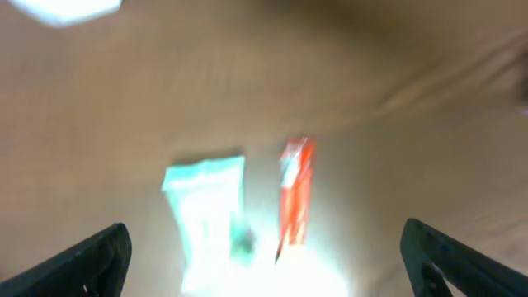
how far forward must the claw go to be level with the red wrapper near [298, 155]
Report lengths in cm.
20.5
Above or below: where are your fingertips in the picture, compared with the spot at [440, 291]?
above
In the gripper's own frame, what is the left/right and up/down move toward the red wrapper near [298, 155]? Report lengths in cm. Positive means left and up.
(-4.1, -6.5)
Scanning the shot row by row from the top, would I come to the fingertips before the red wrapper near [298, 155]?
no
